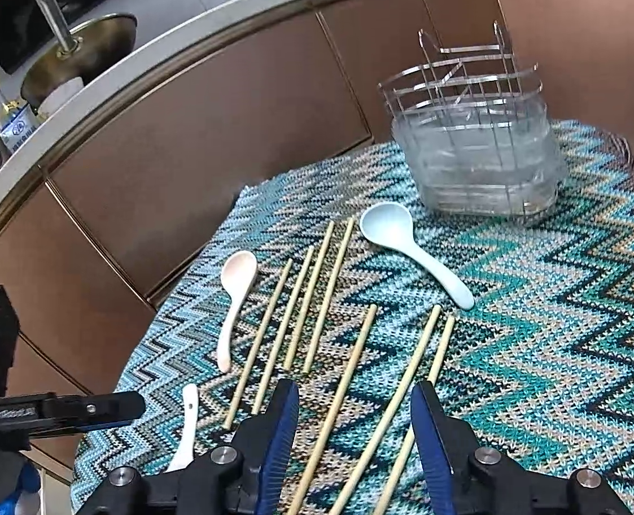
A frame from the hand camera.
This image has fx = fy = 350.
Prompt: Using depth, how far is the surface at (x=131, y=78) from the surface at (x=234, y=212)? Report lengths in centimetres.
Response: 30.6 centimetres.

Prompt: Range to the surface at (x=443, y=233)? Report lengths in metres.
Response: 0.303 metres.

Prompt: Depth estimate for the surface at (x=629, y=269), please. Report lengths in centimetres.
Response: 17.9 centimetres.

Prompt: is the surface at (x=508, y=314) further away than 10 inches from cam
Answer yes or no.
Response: No.

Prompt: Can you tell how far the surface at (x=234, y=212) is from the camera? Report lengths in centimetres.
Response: 59.0 centimetres.

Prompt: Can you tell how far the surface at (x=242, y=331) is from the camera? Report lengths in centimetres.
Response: 32.7 centimetres.

